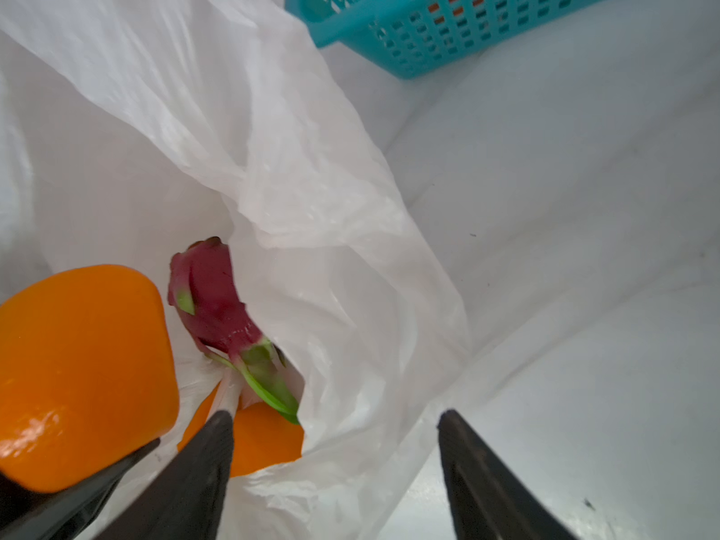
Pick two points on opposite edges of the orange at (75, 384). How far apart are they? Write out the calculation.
Real span ~ 6.0 cm
Endpoints: (25, 289), (116, 461)
Span in the image = sqrt((116 - 25)**2 + (461 - 289)**2) = 195 px
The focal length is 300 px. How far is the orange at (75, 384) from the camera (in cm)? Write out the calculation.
Depth = focal length * real span / span in the image = 300 * 6.0 / 195 = 9.2 cm
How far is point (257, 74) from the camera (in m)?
0.09
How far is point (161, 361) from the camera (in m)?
0.10
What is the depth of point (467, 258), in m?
0.21
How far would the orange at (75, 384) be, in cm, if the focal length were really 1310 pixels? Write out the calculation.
Depth = focal length * real span / span in the image = 1310 * 6.0 / 195 = 40.3 cm
